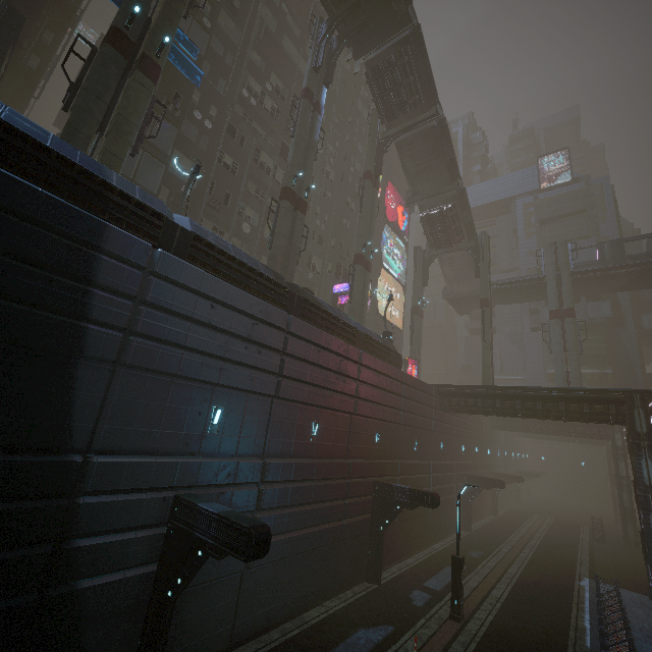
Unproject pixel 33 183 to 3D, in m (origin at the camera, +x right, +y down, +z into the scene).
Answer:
(-7.30, -3.54, 8.12)

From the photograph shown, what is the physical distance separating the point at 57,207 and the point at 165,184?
632 inches

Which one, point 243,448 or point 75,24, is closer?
point 243,448

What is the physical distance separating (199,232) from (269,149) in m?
22.6

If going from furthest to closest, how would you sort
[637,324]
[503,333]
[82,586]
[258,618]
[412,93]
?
[503,333]
[637,324]
[412,93]
[258,618]
[82,586]

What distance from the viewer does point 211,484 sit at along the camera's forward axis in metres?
10.6

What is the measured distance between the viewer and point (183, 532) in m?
8.87

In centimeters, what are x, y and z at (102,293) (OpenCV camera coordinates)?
(-592, -85, 862)

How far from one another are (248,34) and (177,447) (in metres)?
35.8

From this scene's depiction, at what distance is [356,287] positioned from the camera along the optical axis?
27.5 metres

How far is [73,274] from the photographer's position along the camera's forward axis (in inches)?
322

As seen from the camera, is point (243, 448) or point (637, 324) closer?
point (243, 448)

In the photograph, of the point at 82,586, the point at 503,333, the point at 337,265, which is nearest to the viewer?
the point at 82,586

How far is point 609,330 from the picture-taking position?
41.9 m

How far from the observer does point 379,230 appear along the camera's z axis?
4494 centimetres

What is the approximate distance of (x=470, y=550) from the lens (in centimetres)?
2475

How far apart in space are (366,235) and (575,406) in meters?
20.5

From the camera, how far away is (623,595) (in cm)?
1998

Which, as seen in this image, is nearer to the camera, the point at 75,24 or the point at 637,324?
the point at 75,24

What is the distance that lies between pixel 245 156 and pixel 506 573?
3643cm

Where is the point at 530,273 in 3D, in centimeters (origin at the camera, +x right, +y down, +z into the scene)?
(3162, -812, 5047)

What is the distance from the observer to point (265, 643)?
37.3 ft

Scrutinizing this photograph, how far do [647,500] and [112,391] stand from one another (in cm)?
2831
